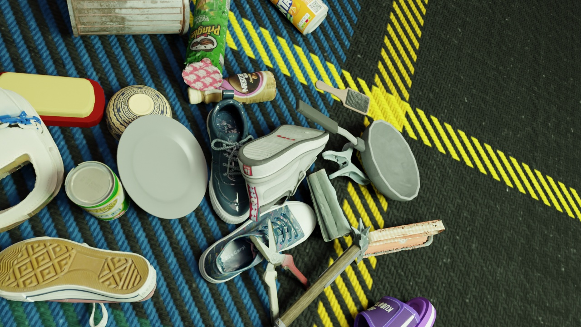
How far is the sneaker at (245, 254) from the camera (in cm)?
72.4
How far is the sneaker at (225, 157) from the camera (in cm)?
74.5
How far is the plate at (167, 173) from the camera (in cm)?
69.7
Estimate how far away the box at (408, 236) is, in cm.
83.3
